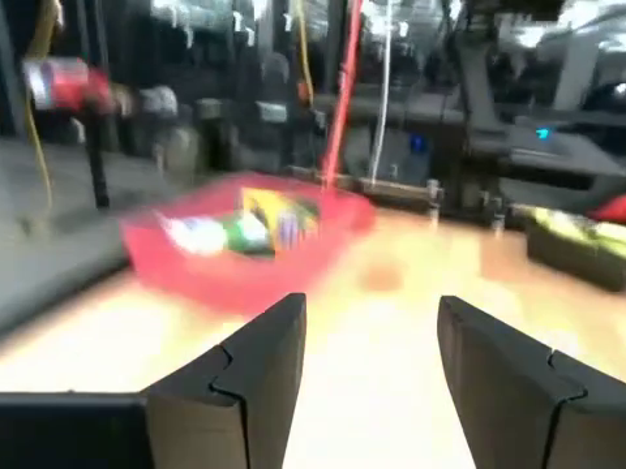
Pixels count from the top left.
Compare the depth of the spot at pixel (403, 240) and the spot at pixel (335, 107). Which is farther? Reply in plain English. That's the spot at pixel (335, 107).
the depth at the spot at pixel (539, 175), in inches? Reply in plain English. Roughly 38.7 inches from the viewpoint.
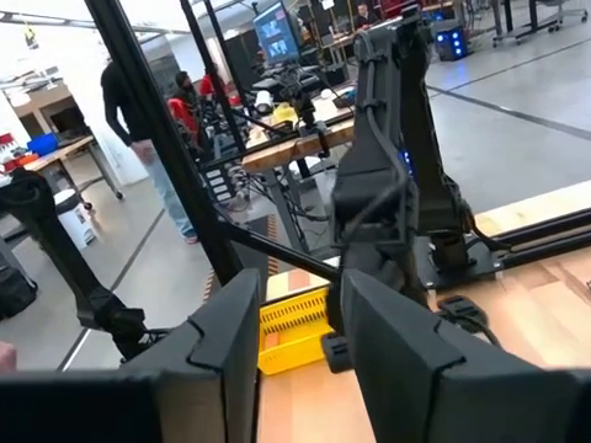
Compare the depth of the spot at pixel (17, 331) and the spot at pixel (459, 49). Which is farther? Reply in plain English. That's the spot at pixel (459, 49).
the depth at the spot at pixel (558, 362), in inches? Reply in plain English. Roughly 19.7 inches from the viewpoint.
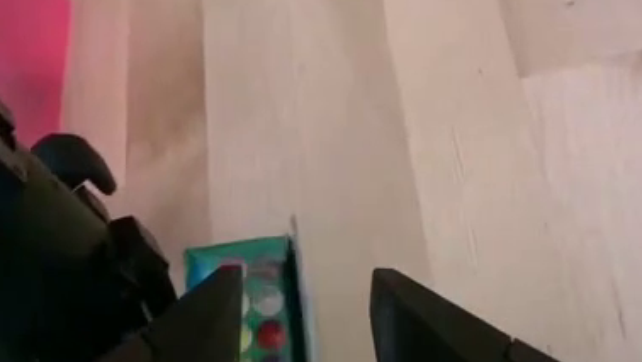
Compare the depth of the spot at pixel (277, 136) and the spot at pixel (192, 298). Which is farther? Reply in plain English. That's the spot at pixel (277, 136).
the depth at the spot at pixel (157, 220), in inches? Reply in plain English. Roughly 10.2 inches from the viewpoint.
